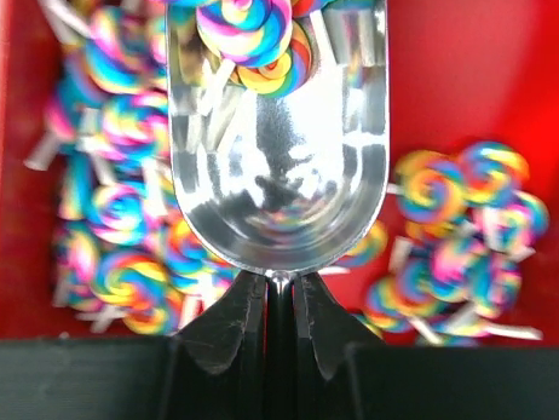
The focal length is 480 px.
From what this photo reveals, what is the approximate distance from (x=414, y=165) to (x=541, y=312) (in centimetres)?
7.3

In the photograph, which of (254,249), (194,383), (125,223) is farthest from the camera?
(125,223)

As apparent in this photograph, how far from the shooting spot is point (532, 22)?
17.2 cm

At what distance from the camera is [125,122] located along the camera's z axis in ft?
0.498

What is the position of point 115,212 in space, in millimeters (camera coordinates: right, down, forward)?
(-58, 1, 170)

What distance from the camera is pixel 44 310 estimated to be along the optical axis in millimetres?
176

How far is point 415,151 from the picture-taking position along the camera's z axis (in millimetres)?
178

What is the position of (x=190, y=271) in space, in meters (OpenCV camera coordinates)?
(-0.033, 0.023, 0.176)

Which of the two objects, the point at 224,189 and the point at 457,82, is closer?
the point at 224,189

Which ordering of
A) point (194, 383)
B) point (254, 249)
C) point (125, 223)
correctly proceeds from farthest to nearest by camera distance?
point (125, 223), point (254, 249), point (194, 383)

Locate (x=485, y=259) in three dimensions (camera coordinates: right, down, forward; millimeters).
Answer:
(77, 19, 175)

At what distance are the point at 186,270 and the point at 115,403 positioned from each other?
0.479 ft

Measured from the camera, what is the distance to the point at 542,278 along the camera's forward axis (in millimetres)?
175

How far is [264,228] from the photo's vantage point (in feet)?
0.415

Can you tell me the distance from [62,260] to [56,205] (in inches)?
0.87

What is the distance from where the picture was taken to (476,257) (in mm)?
174

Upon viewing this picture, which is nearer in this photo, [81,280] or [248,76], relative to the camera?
[248,76]

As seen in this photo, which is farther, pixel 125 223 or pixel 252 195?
pixel 125 223

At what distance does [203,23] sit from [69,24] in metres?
0.052

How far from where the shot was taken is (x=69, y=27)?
14.5cm

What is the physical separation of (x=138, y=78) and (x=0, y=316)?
8.6 cm

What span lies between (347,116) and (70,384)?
108mm

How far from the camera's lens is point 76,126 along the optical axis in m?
0.158
